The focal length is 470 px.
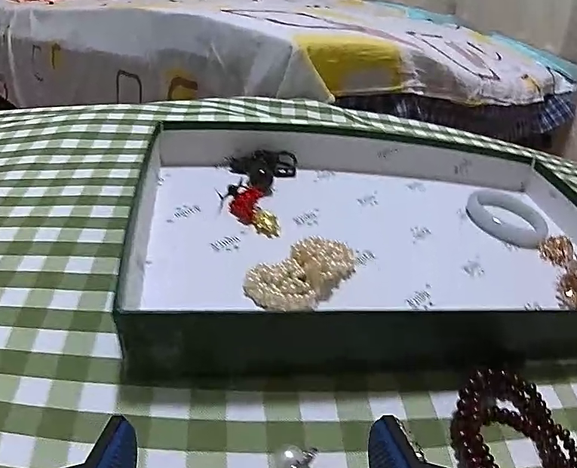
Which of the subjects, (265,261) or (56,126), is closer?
(265,261)

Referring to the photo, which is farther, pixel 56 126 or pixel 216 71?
pixel 216 71

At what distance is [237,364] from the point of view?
173 mm

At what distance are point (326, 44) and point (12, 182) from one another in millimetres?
440

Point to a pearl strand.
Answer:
(301, 274)

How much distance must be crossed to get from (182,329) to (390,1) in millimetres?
2055

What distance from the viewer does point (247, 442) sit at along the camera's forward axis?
154mm

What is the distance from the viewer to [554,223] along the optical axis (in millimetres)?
356

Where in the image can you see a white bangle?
[508,216]

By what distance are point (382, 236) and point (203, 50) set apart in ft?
1.665

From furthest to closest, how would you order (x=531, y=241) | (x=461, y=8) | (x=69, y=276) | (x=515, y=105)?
(x=461, y=8)
(x=515, y=105)
(x=531, y=241)
(x=69, y=276)

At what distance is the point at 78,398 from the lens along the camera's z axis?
0.158 metres

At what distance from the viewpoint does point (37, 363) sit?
169 mm

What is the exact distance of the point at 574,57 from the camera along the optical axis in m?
1.390

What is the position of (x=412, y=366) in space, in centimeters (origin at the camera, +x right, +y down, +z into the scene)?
(5.5, 5.6, 19.1)

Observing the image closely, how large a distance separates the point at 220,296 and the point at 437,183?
9.16 inches

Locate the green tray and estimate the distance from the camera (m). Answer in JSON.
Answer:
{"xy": [394, 338], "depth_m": 0.177}

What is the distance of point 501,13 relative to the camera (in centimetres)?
153.3

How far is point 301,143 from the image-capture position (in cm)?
34.9

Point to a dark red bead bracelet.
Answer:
(518,454)

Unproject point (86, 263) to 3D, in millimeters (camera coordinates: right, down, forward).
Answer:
(-107, 13, 230)

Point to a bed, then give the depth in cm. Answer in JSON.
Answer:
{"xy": [254, 43], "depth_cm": 59.9}
